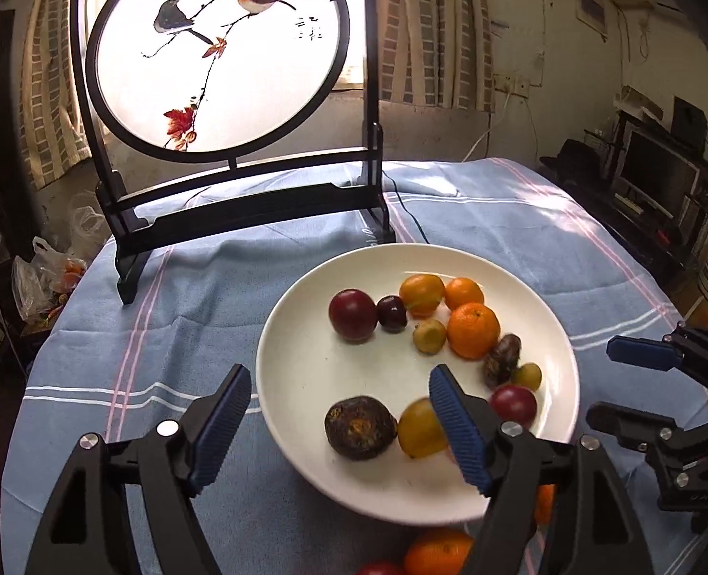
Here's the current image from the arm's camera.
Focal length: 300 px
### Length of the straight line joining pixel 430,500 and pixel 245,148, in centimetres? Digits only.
36.8

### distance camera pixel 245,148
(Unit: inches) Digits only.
11.6

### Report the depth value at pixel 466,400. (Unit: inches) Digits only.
3.5

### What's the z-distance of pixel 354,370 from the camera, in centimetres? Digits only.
22.5

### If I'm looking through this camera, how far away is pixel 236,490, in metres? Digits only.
0.152

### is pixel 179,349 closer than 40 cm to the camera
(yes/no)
Yes.

